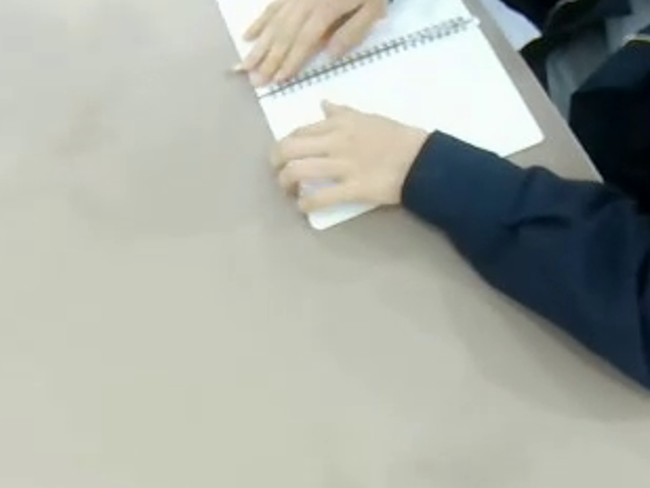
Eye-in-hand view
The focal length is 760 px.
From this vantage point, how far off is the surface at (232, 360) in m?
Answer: 0.592 m.
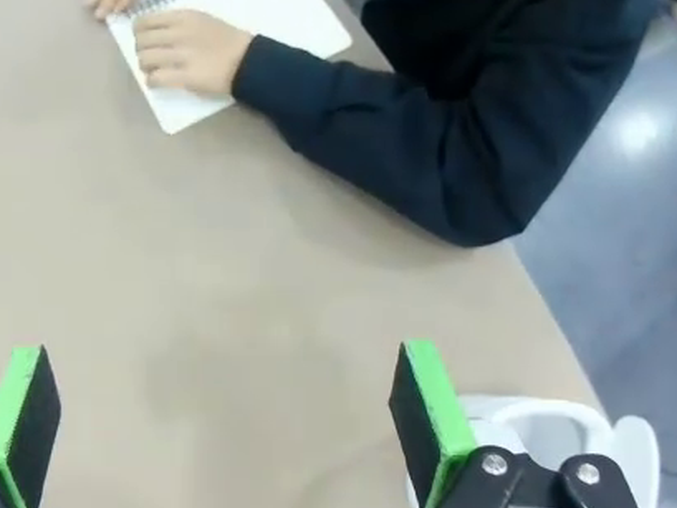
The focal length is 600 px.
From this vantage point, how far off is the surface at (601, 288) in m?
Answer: 1.554 m.
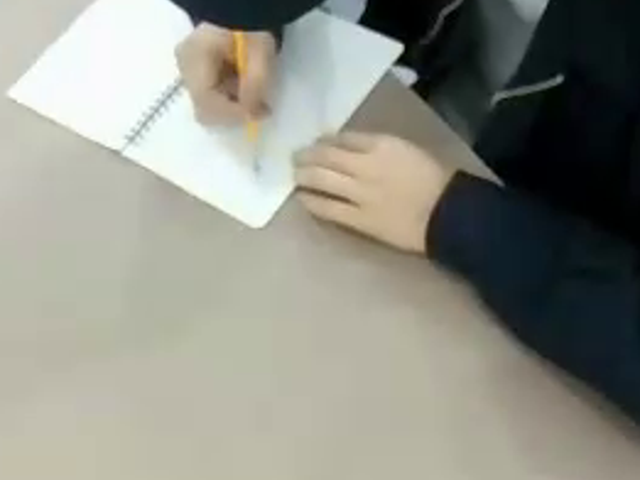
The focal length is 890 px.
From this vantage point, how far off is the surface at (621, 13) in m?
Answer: 0.527 m.
